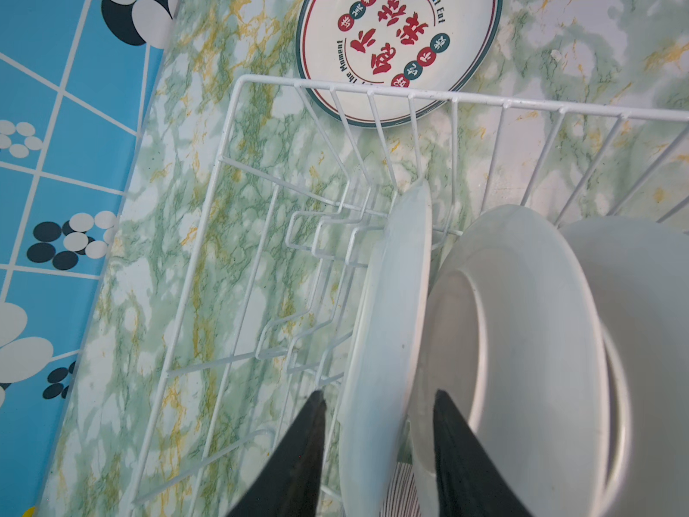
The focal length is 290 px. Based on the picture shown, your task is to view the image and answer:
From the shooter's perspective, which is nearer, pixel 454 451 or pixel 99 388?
pixel 454 451

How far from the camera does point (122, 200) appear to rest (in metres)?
0.46

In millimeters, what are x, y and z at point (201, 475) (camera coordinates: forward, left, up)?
(349, 151, -218)

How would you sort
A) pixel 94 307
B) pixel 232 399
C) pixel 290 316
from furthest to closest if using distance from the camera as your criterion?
1. pixel 94 307
2. pixel 232 399
3. pixel 290 316

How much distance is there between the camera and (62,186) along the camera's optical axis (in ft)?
1.35

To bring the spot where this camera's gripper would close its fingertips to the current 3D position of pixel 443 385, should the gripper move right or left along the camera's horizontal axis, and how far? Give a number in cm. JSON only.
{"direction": "right", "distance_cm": 3.9}

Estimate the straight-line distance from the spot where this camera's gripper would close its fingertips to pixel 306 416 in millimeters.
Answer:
25

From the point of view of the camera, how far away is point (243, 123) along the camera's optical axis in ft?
1.16

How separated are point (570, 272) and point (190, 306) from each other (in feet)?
1.25

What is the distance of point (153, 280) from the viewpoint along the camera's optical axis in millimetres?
398

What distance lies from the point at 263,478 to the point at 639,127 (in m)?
0.31

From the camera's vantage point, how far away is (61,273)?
440 millimetres

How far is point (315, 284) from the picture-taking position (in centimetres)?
30.0

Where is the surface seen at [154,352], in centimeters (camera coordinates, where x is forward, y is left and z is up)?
(39.1, 22.9, -10.6)

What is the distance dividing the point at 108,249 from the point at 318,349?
375 mm

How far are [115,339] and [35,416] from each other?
0.567 ft

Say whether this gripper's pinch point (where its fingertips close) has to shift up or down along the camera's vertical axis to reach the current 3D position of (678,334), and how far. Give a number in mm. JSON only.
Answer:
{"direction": "up", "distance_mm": 19}

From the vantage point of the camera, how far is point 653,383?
9.3cm

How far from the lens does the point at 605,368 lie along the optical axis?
0.08 meters

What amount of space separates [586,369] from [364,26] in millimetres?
329

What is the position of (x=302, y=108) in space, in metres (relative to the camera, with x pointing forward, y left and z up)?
(0.320, 0.045, 0.156)

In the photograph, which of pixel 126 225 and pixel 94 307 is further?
pixel 94 307

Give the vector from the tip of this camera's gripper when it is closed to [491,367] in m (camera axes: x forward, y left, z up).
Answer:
(0.019, -0.051, 0.003)

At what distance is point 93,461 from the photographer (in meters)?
0.42

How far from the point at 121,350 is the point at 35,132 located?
0.26 metres

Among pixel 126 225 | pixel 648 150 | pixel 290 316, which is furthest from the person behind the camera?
pixel 126 225

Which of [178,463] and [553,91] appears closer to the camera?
[553,91]
